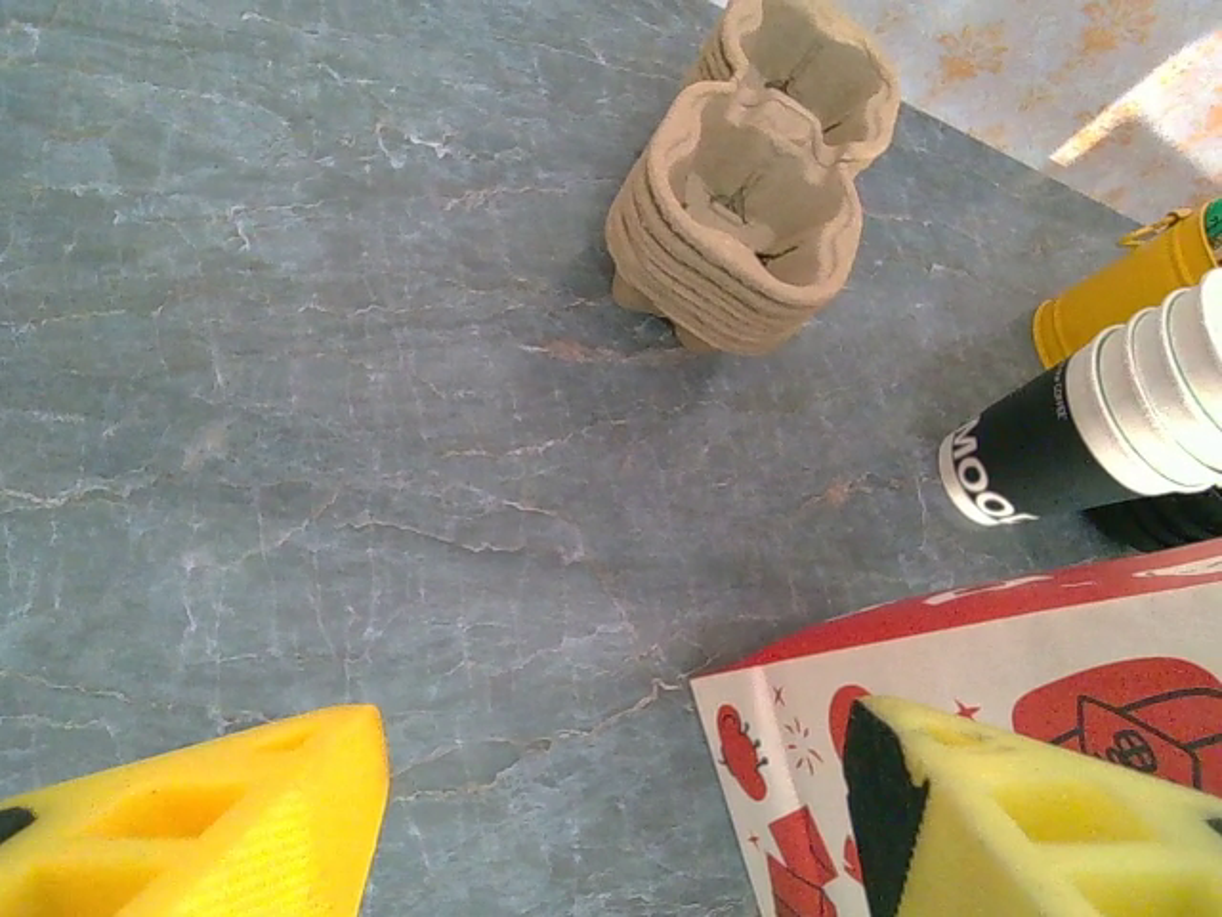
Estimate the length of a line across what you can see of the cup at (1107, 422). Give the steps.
Real size ≈ 7.5 cm
Edges: (1072, 358), (1149, 496)
Size in pixels = √((1149 − 1072)² + (496 − 358)²) = 158 px
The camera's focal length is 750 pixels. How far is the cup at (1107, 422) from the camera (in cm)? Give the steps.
Depth = focal length × real size / size in pixels = 750 × 7.5 / 158 = 35.6 cm
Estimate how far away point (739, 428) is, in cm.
39.6
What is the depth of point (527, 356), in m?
0.36
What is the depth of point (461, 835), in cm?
27.8
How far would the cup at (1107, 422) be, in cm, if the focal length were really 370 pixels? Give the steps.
Depth = focal length × real size / size in pixels = 370 × 7.5 / 158 = 17.6 cm
